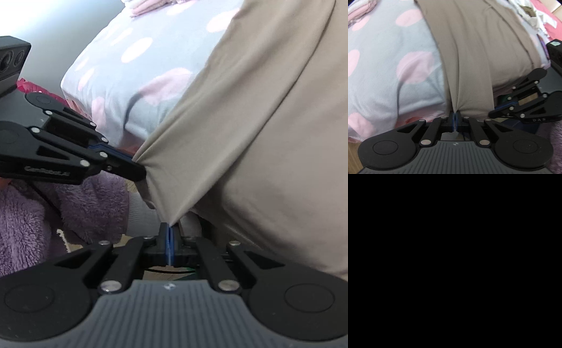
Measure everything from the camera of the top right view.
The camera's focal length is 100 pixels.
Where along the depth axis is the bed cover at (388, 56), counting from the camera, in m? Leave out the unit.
0.159
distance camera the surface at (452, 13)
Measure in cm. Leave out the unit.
22.0
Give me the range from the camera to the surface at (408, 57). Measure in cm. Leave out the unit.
16.9
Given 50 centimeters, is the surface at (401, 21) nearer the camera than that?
Yes.
